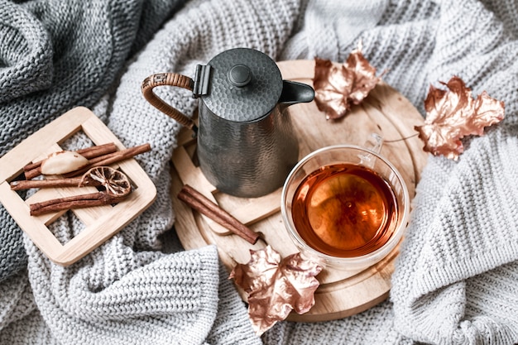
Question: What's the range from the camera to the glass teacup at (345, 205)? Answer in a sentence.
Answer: The camera is separated from the glass teacup at (345, 205) by 29.0 inches.

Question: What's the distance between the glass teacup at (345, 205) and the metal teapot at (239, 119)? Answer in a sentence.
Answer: The distance of the glass teacup at (345, 205) from the metal teapot at (239, 119) is about 5.6 inches.

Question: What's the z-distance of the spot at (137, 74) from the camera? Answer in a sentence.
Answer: The distance between the lens and the spot at (137, 74) is 30.1 inches.

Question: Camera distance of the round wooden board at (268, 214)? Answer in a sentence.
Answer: The estimated depth of the round wooden board at (268, 214) from the camera is 29.3 inches.

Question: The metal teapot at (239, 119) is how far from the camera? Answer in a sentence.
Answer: From where the picture was taken, the metal teapot at (239, 119) is about 25.4 inches away.

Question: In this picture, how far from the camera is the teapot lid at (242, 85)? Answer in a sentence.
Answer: From the lens, the teapot lid at (242, 85) is about 25.1 inches away.

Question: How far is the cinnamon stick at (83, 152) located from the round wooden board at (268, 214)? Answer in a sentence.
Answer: Measured point to point, the cinnamon stick at (83, 152) and the round wooden board at (268, 214) are 6.4 inches apart.

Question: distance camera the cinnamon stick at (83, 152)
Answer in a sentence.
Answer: From the viewpoint of this photo, the cinnamon stick at (83, 152) is 28.7 inches away.

